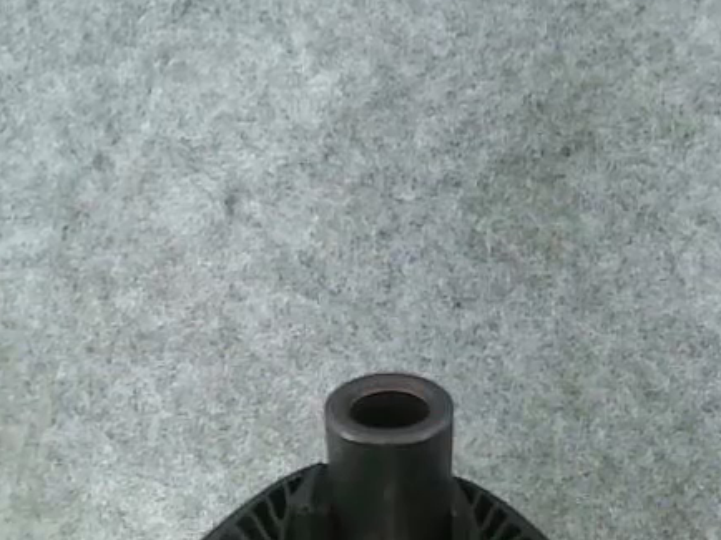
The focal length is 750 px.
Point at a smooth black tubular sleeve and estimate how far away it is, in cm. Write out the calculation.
Pixel: (382, 537)
Endpoints: (332, 499), (454, 494)
Span in pixels = √((454 − 332)² + (499 − 494)²) = 122 px
Physical span ≈ 1.9 cm
Depth = focal length × physical span ÷ span in pixels = 750 × 1.9 ÷ 122 = 11.7 cm
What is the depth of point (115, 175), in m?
0.254
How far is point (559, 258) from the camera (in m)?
0.231
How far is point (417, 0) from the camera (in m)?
0.238
